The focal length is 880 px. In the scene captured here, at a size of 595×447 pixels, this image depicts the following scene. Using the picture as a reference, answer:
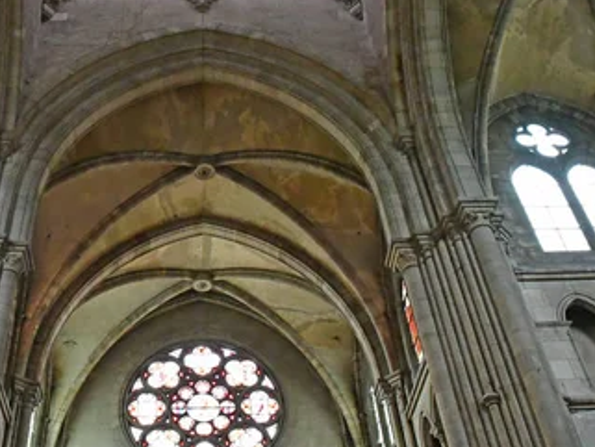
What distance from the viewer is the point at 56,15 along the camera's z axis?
48.9 feet

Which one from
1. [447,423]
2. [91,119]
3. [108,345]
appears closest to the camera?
[447,423]

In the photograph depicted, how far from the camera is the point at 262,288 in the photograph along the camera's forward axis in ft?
63.7

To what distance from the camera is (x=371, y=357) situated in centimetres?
1628

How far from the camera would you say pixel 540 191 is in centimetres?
1383

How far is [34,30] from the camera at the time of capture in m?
14.1

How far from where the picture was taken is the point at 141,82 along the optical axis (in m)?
14.2

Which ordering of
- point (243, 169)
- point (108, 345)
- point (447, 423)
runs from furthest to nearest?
point (108, 345) → point (243, 169) → point (447, 423)

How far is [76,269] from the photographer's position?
16192 mm

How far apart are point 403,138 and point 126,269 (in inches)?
292

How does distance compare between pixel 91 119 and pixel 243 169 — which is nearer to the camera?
pixel 91 119

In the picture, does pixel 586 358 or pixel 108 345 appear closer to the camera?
pixel 586 358

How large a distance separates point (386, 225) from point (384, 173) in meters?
0.93

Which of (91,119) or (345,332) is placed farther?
(345,332)

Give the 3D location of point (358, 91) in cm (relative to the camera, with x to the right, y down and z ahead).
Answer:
(97, -211, 1417)

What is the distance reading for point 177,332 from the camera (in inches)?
784

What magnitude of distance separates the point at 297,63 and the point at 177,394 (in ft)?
27.0

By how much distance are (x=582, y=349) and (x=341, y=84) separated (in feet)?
18.1

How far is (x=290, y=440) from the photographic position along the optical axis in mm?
18683

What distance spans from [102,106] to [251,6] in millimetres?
3528

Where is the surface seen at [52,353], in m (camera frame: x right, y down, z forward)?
(-5.26, 2.80, 18.74)

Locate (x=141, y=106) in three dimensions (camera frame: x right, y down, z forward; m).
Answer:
(-2.73, -2.04, 15.21)

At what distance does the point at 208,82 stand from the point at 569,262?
6.45m
